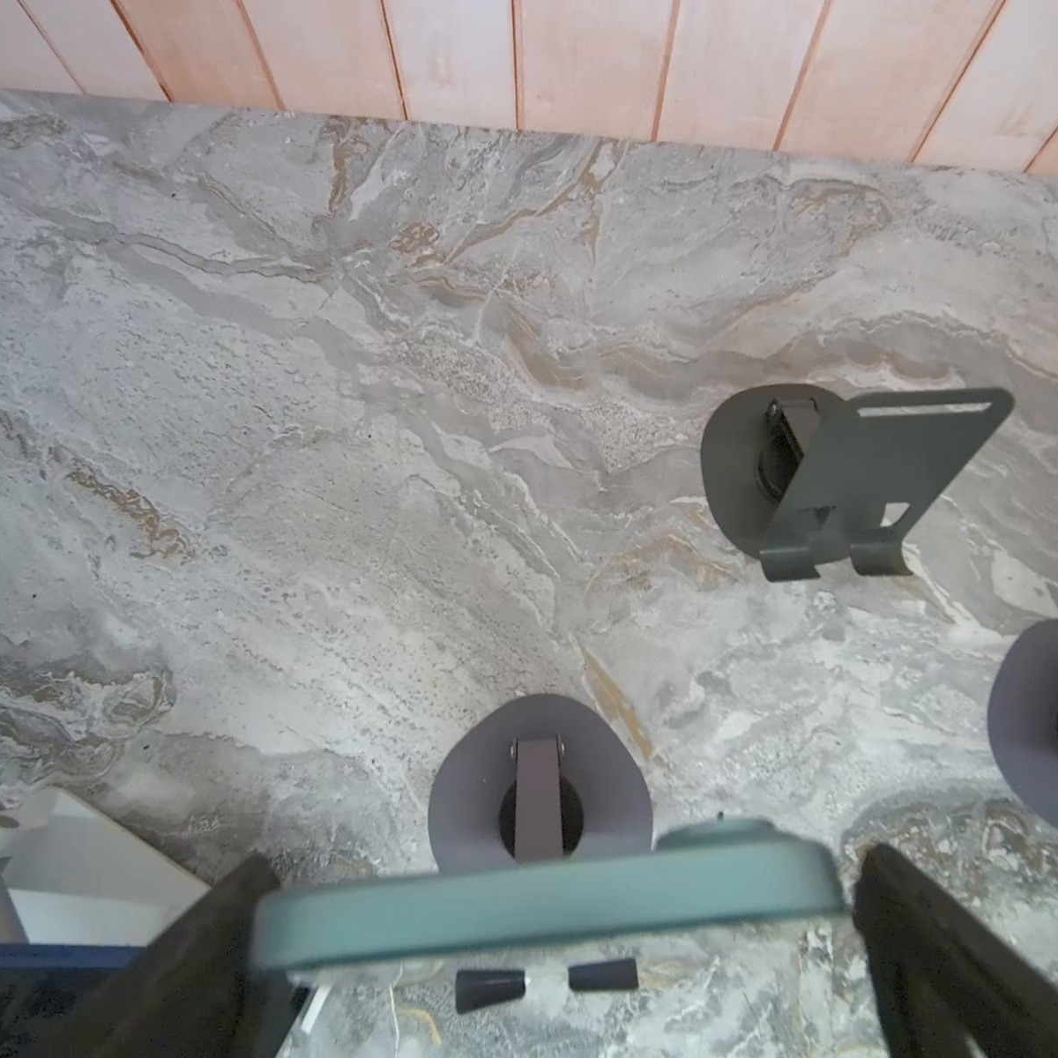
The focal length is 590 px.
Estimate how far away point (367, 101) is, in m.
0.333
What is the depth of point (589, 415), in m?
0.278
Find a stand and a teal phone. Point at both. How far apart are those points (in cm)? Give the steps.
Stand: pixel (538, 796), depth ≈ 21.1 cm
Teal phone: pixel (542, 902), depth ≈ 6.4 cm
Offset across the image ≈ 4.8 cm
Depth offset = 21.1 - 6.4 = 14.7 cm
Straight-line distance = √(offset across the image² + depth offset²) = √(4.8² + 14.7²) = 15.5 cm
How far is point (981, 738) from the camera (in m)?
0.243
